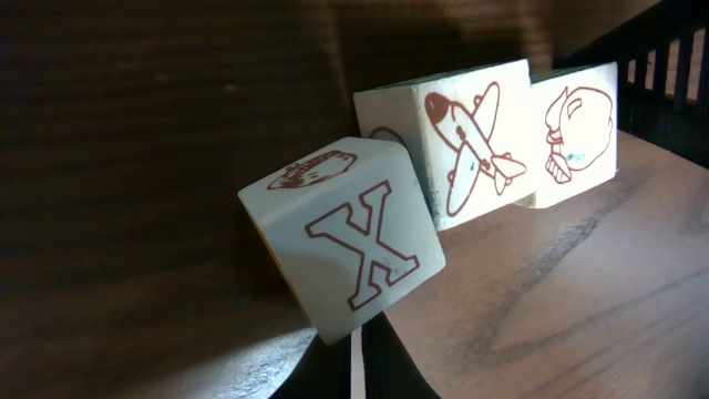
What offset, measured in the gripper's frame, separates the fingertips from the whitish block at (338,211)?
1. left by 2 millimetres / up by 41 millimetres / back by 12 millimetres 2. left by 2 millimetres / down by 41 millimetres / back by 12 millimetres
Answer: 1
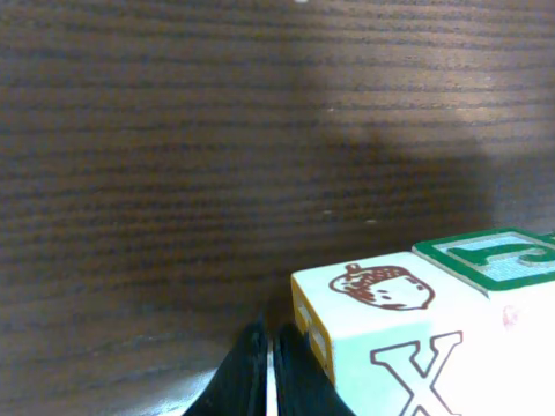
What offset, measured in the gripper's frame, separates the fingertips from the whitish block at (393,319)?
1. left by 24 millimetres / down by 23 millimetres / back by 17 millimetres 2. right by 24 millimetres / up by 23 millimetres / back by 17 millimetres 3. right by 24 millimetres / down by 23 millimetres / back by 17 millimetres 4. left by 24 millimetres / up by 23 millimetres / back by 17 millimetres
Answer: 2
